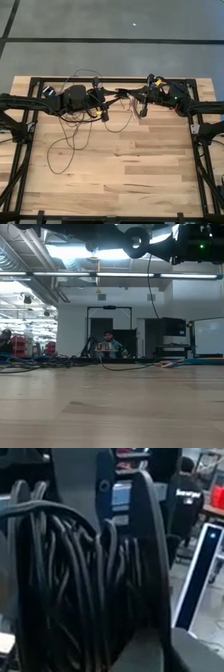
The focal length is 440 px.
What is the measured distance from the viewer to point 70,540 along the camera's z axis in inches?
5.01

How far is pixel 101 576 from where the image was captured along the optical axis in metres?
0.124

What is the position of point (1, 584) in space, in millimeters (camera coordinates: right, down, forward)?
(-37, 8, 145)

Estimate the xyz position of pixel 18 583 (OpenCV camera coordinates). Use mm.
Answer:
(-27, 7, 124)

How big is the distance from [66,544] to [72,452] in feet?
0.253

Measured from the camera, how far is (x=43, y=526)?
5.09 inches

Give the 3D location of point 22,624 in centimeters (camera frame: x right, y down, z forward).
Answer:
(-2.6, 1.9, 12.5)

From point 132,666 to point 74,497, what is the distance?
116 mm

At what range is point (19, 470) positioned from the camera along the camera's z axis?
203 mm

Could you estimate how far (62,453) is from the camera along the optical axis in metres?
0.189

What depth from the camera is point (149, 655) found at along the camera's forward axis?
0.086m

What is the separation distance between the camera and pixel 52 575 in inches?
4.92

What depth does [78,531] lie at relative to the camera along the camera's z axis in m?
0.131

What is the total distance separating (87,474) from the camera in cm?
19.1
